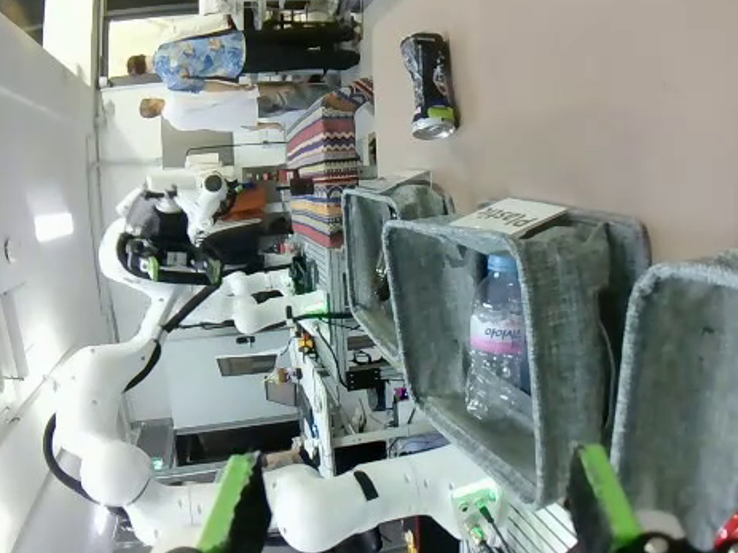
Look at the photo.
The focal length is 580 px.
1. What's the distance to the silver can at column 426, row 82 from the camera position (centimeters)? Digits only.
67.6
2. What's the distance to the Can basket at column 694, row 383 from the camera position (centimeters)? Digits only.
30.6
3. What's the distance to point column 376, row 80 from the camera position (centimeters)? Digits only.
101.0
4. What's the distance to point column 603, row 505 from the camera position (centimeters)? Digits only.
10.6
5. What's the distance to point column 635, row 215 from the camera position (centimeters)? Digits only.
39.7
